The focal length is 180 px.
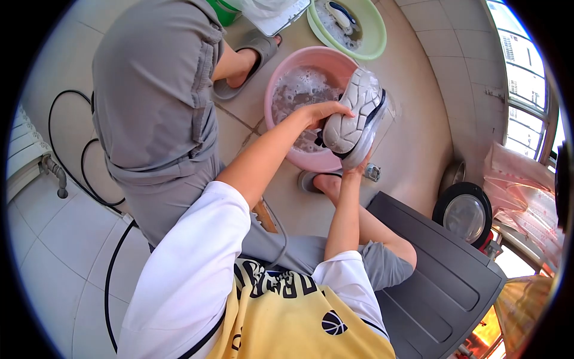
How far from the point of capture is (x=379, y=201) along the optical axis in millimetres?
873

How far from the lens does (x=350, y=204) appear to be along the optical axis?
0.411 meters

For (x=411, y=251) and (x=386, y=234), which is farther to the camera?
(x=386, y=234)

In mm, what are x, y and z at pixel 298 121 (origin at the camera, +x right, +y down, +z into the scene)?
(17, -119, 325)

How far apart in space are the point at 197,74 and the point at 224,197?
0.130 metres

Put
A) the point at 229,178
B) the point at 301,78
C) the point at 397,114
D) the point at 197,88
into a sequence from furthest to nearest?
the point at 397,114, the point at 301,78, the point at 229,178, the point at 197,88

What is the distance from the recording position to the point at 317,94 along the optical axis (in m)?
0.539

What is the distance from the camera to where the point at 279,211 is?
696 mm

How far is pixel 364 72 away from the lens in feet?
1.185

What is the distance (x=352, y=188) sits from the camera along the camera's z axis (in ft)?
1.446

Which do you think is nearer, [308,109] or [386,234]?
[308,109]

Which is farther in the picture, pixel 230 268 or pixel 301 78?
pixel 301 78

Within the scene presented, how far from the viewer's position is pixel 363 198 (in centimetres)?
89.0

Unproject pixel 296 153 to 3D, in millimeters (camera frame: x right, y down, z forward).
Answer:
(26, -107, 598)

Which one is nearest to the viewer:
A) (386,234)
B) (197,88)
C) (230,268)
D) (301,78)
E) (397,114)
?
(197,88)

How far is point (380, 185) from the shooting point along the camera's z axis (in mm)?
901

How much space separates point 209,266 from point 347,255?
0.272 m

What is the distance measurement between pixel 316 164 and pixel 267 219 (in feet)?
0.920

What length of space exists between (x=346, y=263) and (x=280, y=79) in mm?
509

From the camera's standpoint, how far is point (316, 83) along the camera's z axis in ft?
1.727

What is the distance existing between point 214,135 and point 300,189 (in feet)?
1.750

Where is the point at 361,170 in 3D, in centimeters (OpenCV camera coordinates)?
(19.3, -4.4, 46.1)

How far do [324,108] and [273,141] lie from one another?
0.138m
